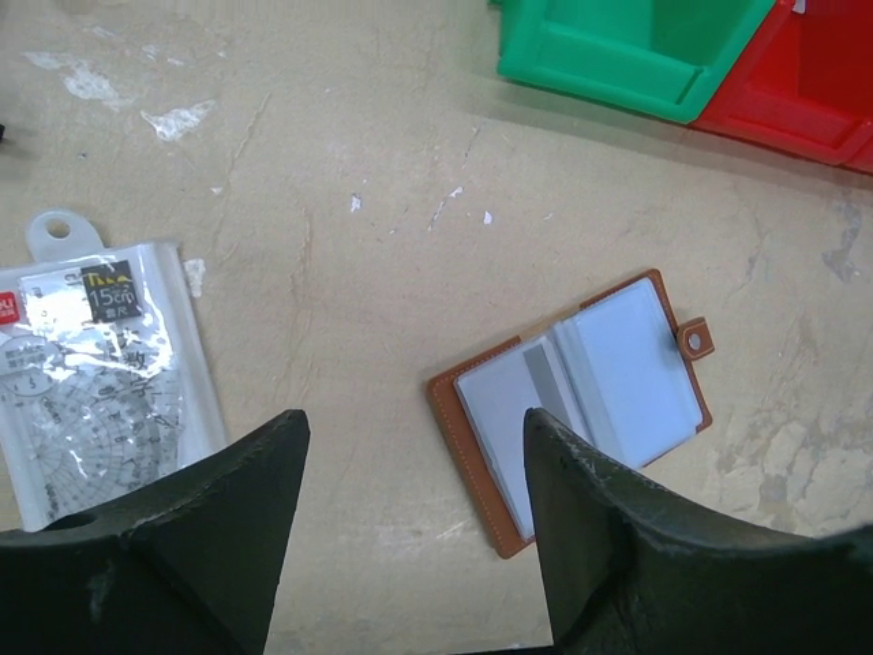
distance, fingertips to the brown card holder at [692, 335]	217 millimetres
